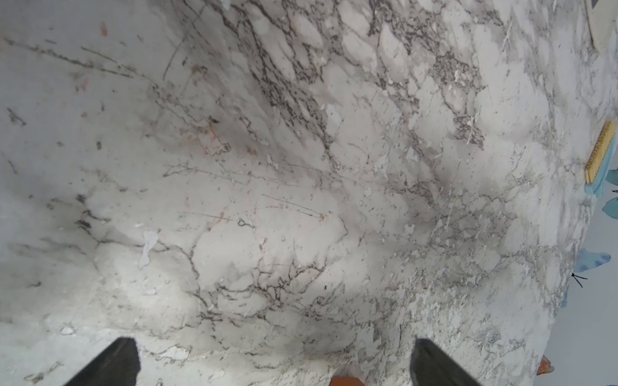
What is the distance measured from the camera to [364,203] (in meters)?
0.214

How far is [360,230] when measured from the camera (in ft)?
0.715

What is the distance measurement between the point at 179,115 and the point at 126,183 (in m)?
0.035

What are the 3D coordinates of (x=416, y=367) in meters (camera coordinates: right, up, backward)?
(0.031, -0.048, -0.093)

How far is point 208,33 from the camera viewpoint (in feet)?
0.406

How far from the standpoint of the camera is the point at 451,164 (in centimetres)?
28.0

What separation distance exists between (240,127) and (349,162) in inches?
3.22

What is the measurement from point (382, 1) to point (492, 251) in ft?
1.014

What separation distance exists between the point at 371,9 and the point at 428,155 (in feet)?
0.391

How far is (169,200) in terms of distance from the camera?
0.415 feet

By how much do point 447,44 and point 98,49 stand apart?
9.40 inches

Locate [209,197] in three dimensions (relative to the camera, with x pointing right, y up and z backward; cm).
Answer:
(-4.9, -0.2, -13.9)

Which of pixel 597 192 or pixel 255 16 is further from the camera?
pixel 597 192

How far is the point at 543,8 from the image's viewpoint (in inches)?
13.20

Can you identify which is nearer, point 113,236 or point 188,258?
point 113,236

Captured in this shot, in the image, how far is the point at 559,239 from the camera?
55.5cm

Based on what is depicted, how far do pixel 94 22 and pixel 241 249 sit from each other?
0.374ft

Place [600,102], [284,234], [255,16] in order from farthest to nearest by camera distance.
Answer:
[600,102]
[284,234]
[255,16]

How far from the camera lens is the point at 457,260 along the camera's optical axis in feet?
1.069

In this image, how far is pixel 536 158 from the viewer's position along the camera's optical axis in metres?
0.411

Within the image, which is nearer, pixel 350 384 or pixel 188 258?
pixel 188 258

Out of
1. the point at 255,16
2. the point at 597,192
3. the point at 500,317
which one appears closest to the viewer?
the point at 255,16

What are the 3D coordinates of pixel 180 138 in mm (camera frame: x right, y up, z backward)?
(-58, 23, -124)
